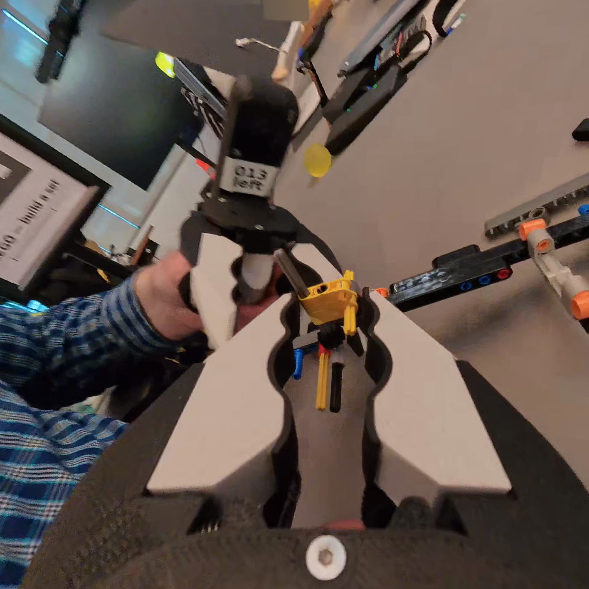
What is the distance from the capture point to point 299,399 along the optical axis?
0.26m

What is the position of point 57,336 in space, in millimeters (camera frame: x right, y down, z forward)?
(-241, 47, 375)

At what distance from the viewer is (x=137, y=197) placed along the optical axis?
5336mm

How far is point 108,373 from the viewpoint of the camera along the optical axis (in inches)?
15.17

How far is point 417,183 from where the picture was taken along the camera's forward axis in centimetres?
27.8

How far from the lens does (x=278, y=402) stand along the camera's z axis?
79 mm

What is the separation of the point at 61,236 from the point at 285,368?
0.62m

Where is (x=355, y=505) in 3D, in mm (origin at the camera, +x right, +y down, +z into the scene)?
(34, 114, 166)

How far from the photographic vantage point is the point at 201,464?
6.6cm

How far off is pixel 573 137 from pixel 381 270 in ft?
0.44

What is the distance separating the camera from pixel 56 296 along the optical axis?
3.978ft

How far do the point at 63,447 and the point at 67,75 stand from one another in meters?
3.92

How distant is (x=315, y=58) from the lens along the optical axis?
1090mm

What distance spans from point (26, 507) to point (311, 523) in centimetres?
15.3

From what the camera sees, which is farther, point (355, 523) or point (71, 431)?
point (71, 431)

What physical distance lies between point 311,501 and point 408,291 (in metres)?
0.14

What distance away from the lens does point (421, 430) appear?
0.07 metres

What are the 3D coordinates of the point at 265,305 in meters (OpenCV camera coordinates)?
(-0.020, 0.011, 0.264)

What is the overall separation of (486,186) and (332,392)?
17.0cm
